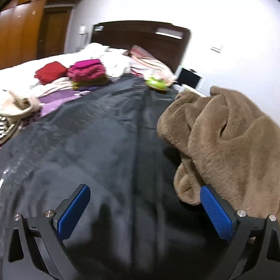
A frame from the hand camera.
distance between the dark wooden headboard at x=141, y=41 and the surface at x=156, y=78 - 1103 millimeters
sensor-to-dark grey sheet at x=96, y=151 distance - 175 millimeters
distant one of the dark wooden headboard at x=141, y=41, the surface at x=124, y=83 - The dark wooden headboard at x=141, y=41
